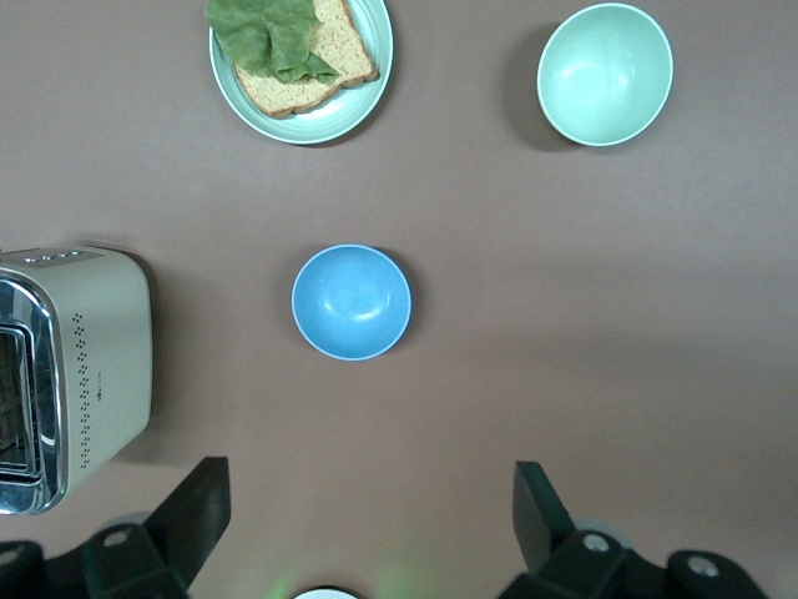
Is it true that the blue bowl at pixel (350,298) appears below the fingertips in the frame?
No.
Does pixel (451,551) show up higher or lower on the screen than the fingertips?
Pixel (451,551) is lower in the picture.
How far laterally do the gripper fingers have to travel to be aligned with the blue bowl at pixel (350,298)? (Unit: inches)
Probably 2.1 in left.
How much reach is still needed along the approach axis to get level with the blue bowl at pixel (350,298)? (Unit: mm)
Estimated 433 mm.
